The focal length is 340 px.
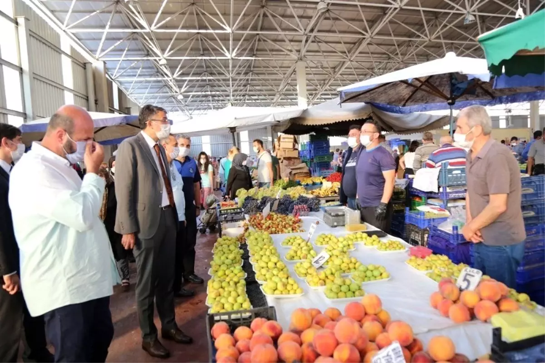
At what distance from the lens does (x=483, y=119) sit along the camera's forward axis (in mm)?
2109

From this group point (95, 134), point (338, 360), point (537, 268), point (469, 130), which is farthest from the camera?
point (95, 134)

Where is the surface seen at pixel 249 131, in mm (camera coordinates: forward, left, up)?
(33500, 2257, 4917)

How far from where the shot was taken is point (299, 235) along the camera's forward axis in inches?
131

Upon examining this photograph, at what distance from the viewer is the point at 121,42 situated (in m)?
13.3

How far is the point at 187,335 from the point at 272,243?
1142 millimetres

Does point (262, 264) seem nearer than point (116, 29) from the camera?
Yes

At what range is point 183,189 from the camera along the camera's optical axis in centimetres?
414

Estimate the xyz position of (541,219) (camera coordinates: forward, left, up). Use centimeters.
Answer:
(290, -229, -32)

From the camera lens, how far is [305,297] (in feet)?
6.40

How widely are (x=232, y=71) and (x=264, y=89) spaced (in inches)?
209

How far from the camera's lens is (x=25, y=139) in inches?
287

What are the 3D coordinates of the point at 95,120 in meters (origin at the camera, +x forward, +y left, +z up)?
(6.40, 3.34, 1.14)

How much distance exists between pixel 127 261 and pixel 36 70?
9.16m

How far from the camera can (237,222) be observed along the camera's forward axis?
4.22 meters

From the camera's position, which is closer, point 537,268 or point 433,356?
point 433,356

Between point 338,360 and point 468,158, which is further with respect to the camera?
point 468,158

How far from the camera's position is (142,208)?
8.18 feet

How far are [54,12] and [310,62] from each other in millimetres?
11945

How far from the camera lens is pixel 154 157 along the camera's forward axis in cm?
261

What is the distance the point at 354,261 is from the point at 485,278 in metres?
0.77

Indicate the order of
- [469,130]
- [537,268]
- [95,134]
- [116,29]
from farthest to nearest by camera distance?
[116,29] → [95,134] → [537,268] → [469,130]

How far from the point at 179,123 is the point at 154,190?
489 centimetres
